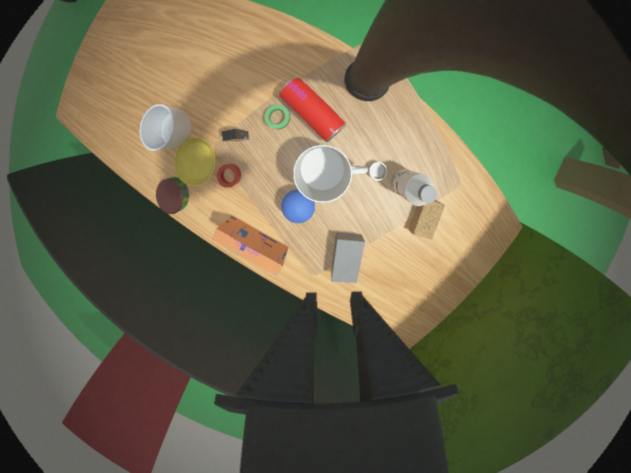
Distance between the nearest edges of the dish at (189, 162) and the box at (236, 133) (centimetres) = 5.1
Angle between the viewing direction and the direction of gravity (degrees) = 22
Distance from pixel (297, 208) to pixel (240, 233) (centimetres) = 13.1
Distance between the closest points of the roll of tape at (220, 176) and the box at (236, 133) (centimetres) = 4.8
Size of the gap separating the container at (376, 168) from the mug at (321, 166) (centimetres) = 2.1
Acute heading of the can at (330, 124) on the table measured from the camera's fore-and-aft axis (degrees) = 47
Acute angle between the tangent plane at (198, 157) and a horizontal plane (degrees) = 0
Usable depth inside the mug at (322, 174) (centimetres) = 9.2
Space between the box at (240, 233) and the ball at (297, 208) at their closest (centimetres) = 6.9
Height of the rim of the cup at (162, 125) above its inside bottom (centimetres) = 6.9
